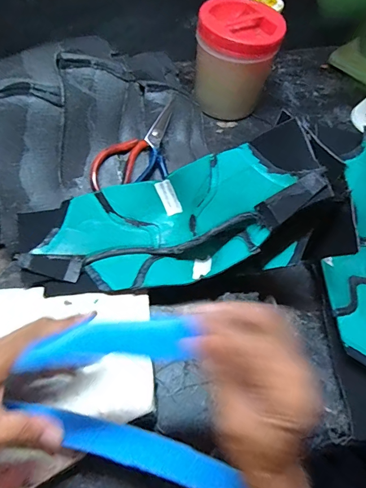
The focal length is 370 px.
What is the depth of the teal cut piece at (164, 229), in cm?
40.5
